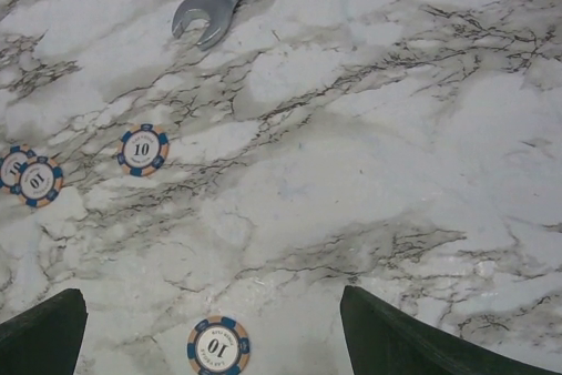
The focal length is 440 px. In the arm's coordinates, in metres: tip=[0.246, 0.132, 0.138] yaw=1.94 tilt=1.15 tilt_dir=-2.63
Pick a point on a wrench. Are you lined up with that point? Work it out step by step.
Wrench: pixel (213, 6)
Going straight down, the gripper lands at: (282, 324)
Error right in the image ≈ -0.039 m
Error up in the image ≈ 0.232 m
Image right, in the arm's axes = (cos(yaw), sin(yaw)) = (cos(1.94), sin(1.94)) = (-0.361, 0.933)
Image up, in the arm's axes = (-sin(yaw), cos(yaw)) = (-0.933, -0.361)
Move = error right · image right + error up · image up = -0.039 · (-0.361, 0.933) + 0.232 · (-0.933, -0.361) = (-0.202, -0.120) m
New position = tip + move = (0.246, 0.132) + (-0.202, -0.120) = (0.044, 0.012) m
Distance to move = √((-0.202)² + (-0.120)²) = 0.235 m
Lined up (within 0.02 m)? 0.235 ≥ 0.02, so no
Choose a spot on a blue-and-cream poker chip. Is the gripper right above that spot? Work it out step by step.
Blue-and-cream poker chip: pixel (17, 156)
Going straight down, the gripper lands at: (282, 324)
Error right in the image ≈ -0.205 m
Error up in the image ≈ 0.137 m
Image right, in the arm's axes = (cos(yaw), sin(yaw)) = (cos(1.94), sin(1.94)) = (-0.361, 0.933)
Image up, in the arm's axes = (-sin(yaw), cos(yaw)) = (-0.933, -0.361)
Move = error right · image right + error up · image up = -0.205 · (-0.361, 0.933) + 0.137 · (-0.933, -0.361) = (-0.054, -0.241) m
New position = tip + move = (0.246, 0.132) + (-0.054, -0.241) = (0.192, -0.109) m
Distance to move = √((-0.054)² + (-0.241)²) = 0.247 m
Lined up (within 0.02 m)? 0.247 ≥ 0.02, so no
